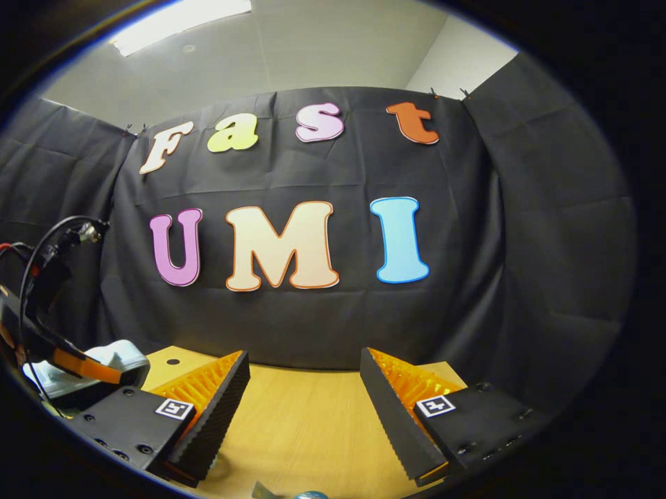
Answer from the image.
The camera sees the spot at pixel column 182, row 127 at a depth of 81.4 centimeters.
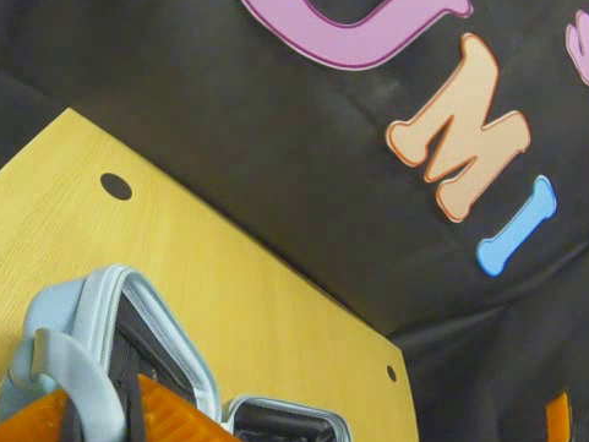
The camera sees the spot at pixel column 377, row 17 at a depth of 52.1 centimeters.
